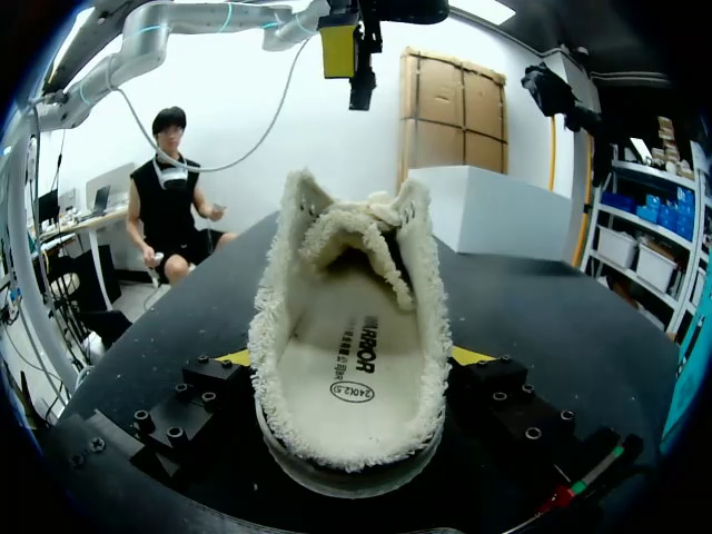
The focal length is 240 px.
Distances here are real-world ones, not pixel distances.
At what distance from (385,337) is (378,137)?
1527 millimetres

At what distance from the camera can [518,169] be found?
129.2 cm

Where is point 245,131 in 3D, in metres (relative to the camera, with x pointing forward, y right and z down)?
(1.277, -0.745, -0.889)

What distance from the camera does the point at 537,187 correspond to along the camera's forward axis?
31.9 centimetres

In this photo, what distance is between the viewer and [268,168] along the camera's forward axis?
1.395 meters

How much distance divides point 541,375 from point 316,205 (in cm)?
18.7

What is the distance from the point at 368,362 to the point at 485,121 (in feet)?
5.838

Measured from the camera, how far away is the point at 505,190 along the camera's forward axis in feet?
1.056

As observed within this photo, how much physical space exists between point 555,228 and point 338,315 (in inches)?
18.95

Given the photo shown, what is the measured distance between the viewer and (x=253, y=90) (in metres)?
1.170

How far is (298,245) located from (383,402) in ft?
0.265

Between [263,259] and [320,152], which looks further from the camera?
[320,152]

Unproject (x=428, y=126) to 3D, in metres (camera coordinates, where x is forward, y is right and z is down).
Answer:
(1.244, 0.452, -0.861)

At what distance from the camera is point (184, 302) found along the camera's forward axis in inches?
6.72

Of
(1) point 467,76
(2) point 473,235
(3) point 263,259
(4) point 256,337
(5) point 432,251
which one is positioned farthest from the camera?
(1) point 467,76

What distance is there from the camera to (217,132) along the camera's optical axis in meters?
1.250

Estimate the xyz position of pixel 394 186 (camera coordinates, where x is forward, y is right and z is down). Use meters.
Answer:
(1.479, 0.249, -0.511)

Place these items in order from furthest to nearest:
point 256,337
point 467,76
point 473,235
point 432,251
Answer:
1. point 467,76
2. point 473,235
3. point 432,251
4. point 256,337

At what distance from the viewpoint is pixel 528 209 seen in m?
0.334

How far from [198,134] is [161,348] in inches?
71.02

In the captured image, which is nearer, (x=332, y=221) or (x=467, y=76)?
(x=332, y=221)

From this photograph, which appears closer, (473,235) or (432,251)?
(432,251)

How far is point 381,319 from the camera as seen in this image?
0.123 meters
